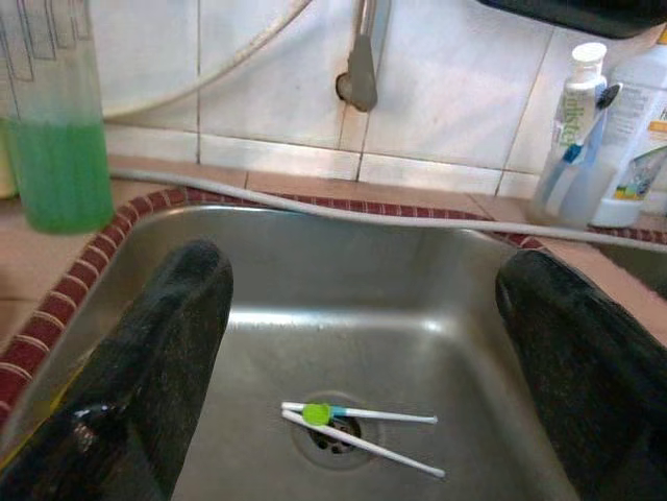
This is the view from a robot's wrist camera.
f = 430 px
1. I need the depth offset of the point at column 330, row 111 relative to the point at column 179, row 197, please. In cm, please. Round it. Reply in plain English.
The point at column 330, row 111 sits 7 cm further back.
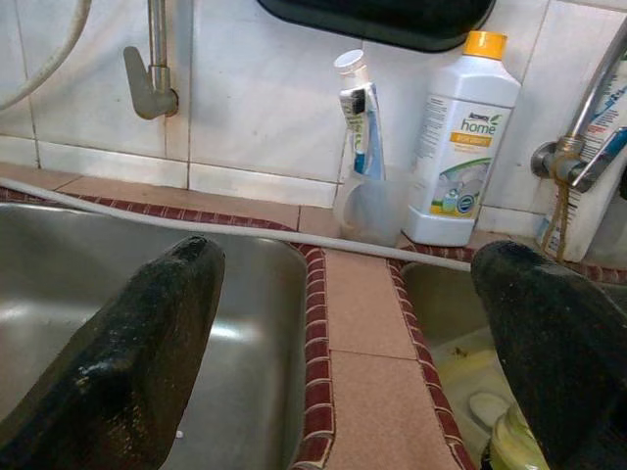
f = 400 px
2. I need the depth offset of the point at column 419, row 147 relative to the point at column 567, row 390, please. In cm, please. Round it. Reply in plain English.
The point at column 419, row 147 sits 39 cm further back.
